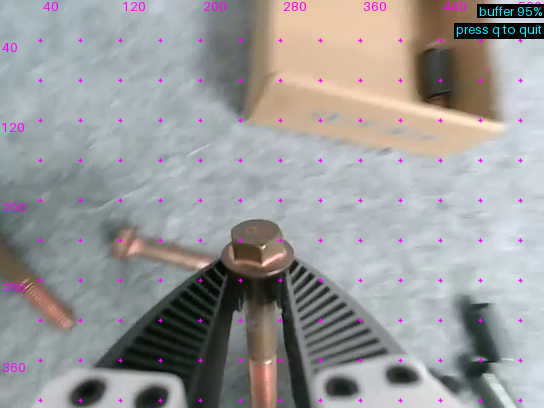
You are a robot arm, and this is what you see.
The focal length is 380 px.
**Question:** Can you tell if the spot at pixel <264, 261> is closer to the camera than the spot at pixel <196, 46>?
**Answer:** Yes.

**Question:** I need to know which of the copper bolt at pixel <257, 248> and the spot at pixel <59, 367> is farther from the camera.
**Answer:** The spot at pixel <59, 367>.

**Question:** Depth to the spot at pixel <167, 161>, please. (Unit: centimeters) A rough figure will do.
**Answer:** 22 centimetres.

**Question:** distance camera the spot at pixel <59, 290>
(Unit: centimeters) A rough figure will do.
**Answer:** 19 centimetres.

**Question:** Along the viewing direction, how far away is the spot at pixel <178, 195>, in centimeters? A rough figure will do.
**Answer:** 22 centimetres.

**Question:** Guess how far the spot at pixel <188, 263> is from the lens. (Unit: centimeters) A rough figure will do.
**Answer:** 20 centimetres.

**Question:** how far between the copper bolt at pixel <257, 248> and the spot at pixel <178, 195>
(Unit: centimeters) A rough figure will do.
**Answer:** 12 centimetres.

